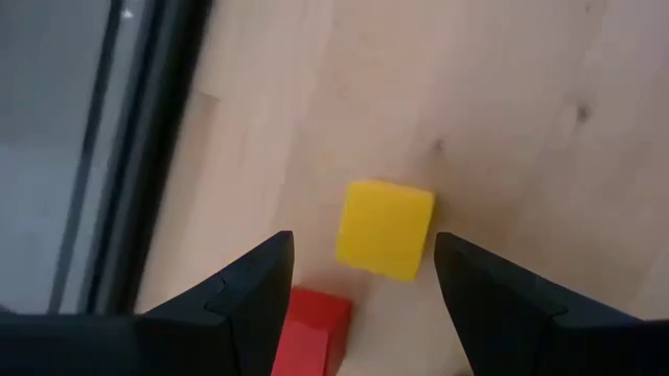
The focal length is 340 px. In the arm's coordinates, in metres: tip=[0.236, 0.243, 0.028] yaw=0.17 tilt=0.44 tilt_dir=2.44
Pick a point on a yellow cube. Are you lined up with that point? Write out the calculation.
Yellow cube: pixel (387, 230)
Spot straight below the gripper: (370, 248)
Gap right in the picture: about 0.005 m
Gap up in the picture: about 0.007 m
Picture right, in the arm's axes = (cos(yaw), sin(yaw)) = (cos(0.17), sin(0.17)) = (0.986, 0.169)
Picture up, in the arm's axes = (-sin(yaw), cos(yaw)) = (-0.169, 0.986)
Move = gap right * picture right + gap up * picture up = 0.005 * (0.986, 0.169) + 0.007 * (-0.169, 0.986) = (0.004, 0.008) m
Target = tip + move = (0.236, 0.243) + (0.004, 0.008) = (0.240, 0.251) m
Distance to move = sqrt(0.004^2 + 0.008^2) = 0.009 m
Lined up (within 0.02 m)? 0.009 < 0.02, so yes
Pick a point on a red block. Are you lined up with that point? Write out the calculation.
Red block: pixel (310, 333)
Spot straight below the gripper: (370, 248)
Gap right in the picture: about -0.024 m
Gap up in the picture: about -0.033 m
Picture right, in the arm's axes = (cos(yaw), sin(yaw)) = (cos(0.17), sin(0.17)) = (0.986, 0.169)
Picture up, in the arm's axes = (-sin(yaw), cos(yaw)) = (-0.169, 0.986)
Move = gap right * picture right + gap up * picture up = -0.024 * (0.986, 0.169) + (-0.033) * (-0.169, 0.986) = (-0.018, -0.037) m
Target = tip + move = (0.236, 0.243) + (-0.018, -0.037) = (0.218, 0.206) m
Distance to move = sqrt((-0.018)^2 + (-0.037)^2) = 0.041 m
Lined up (within 0.02 m)? 0.041 >= 0.02, so no
